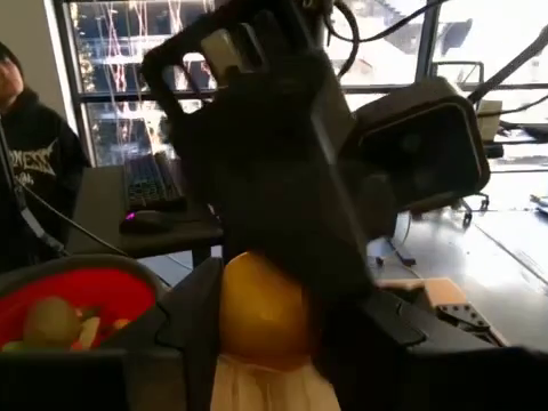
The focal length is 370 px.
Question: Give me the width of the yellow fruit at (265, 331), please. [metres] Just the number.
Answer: 0.020

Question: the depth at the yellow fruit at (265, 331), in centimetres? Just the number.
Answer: 8.0

